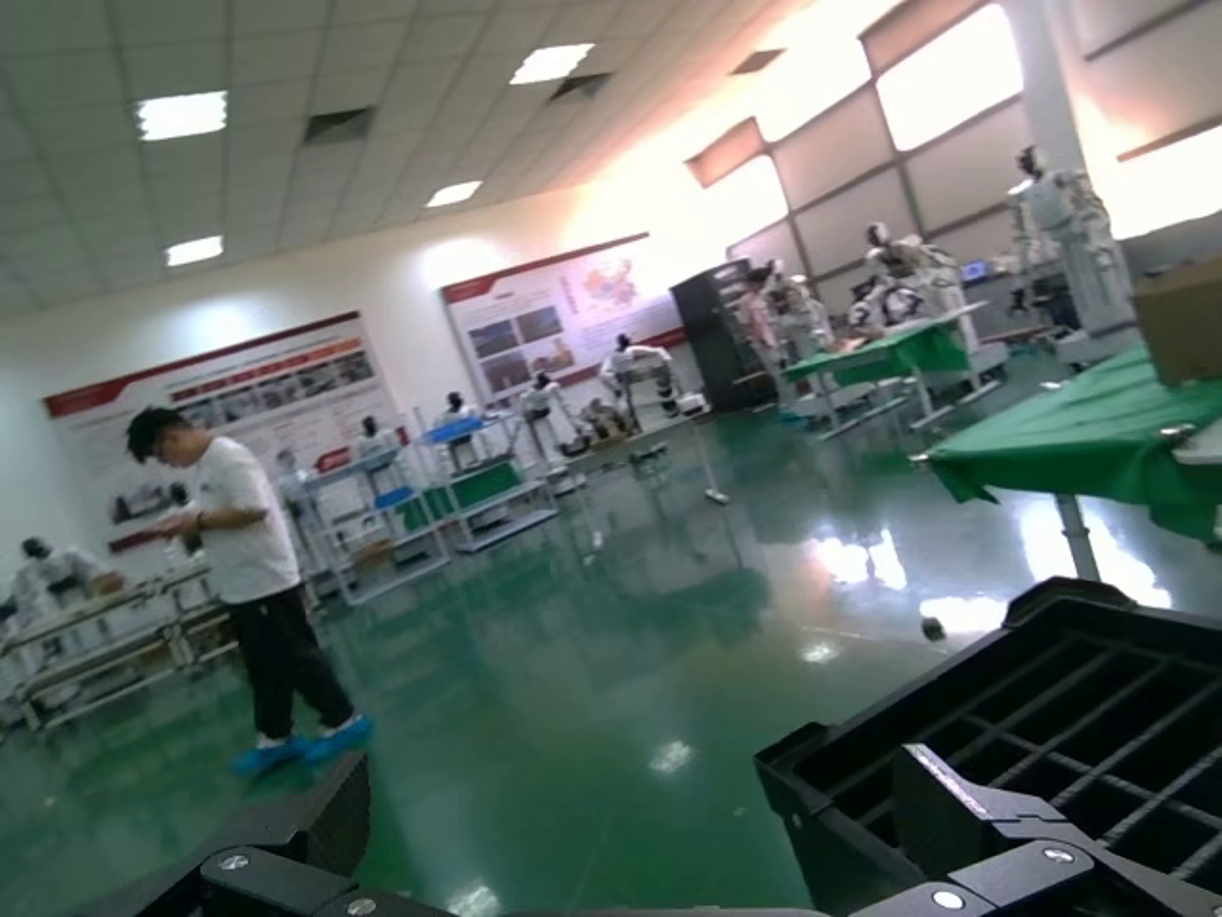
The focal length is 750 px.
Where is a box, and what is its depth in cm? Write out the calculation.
Location: (1177, 304)
Opposite edges: (1178, 270), (1178, 383)
Size in pixels = 383 - 270 = 113 px
True size ≈ 25.6 cm
Distance from the camera = focal length · true size / size in pixels = 750 · 25.6 / 113 = 169.9 cm
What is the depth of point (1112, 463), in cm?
147.7
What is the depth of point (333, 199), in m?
6.47
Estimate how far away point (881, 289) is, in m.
6.03
